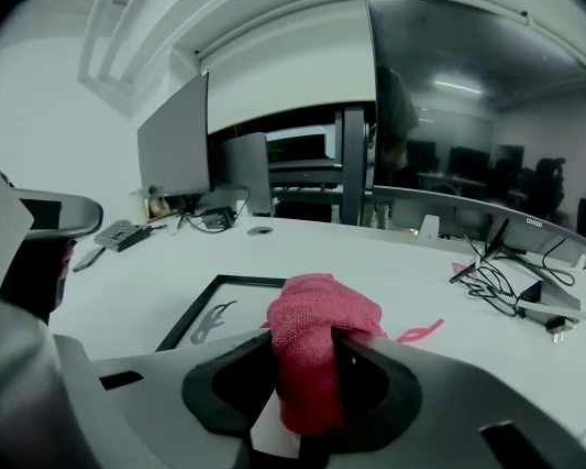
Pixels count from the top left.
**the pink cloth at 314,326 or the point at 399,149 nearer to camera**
The pink cloth at 314,326.

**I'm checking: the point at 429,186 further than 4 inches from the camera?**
Yep.

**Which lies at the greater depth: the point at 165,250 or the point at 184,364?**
The point at 165,250.

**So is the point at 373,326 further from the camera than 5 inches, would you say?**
Nope.

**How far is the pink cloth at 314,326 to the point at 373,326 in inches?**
~1.6 inches.

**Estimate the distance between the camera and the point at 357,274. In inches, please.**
~8.6 inches.

